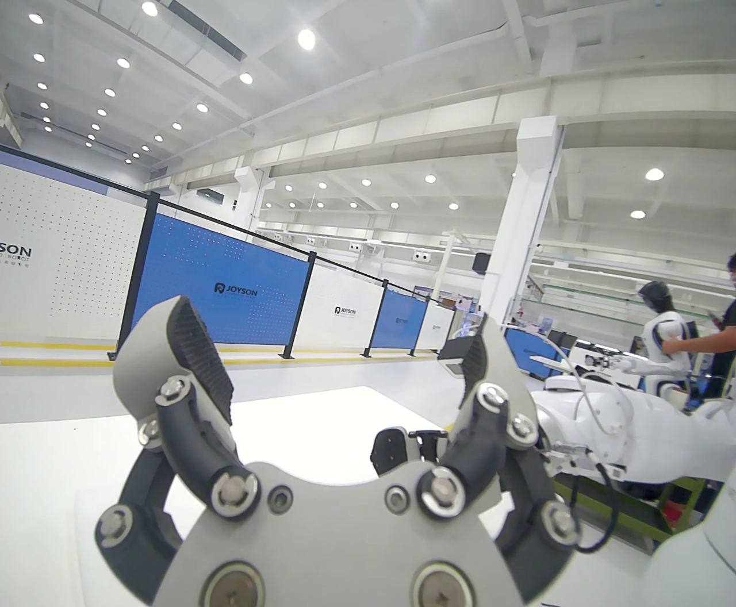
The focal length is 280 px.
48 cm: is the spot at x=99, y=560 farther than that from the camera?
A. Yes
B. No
B
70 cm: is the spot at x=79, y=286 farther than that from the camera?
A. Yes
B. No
A
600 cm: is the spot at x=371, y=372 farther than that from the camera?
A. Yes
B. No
B
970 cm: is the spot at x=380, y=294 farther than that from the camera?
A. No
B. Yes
A
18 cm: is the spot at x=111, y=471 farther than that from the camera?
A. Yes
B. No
A
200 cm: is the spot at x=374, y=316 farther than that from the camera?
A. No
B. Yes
B
